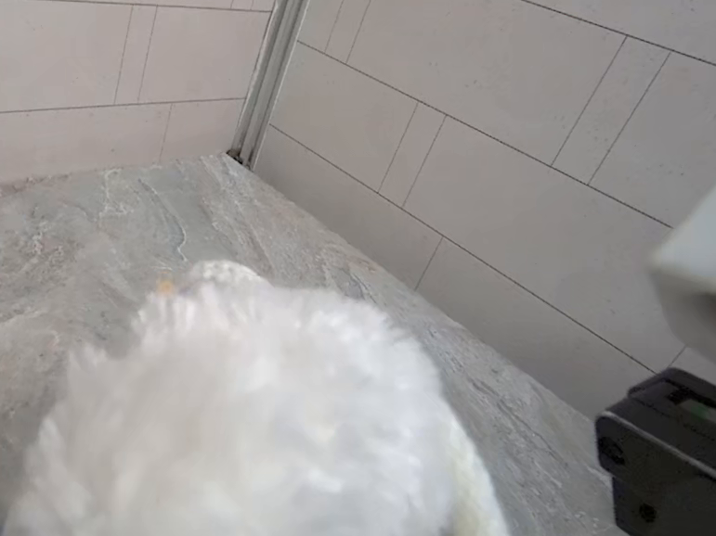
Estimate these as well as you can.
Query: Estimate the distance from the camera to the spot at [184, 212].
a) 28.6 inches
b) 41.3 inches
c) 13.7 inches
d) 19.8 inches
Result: a
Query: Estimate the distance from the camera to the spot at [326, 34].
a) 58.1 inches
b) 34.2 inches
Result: b
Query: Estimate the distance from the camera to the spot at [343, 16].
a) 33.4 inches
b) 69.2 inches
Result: a
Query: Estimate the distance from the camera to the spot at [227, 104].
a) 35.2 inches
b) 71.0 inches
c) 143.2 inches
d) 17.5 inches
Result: a
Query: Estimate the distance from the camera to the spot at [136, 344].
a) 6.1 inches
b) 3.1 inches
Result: b
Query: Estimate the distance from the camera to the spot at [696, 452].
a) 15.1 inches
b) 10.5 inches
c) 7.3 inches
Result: c
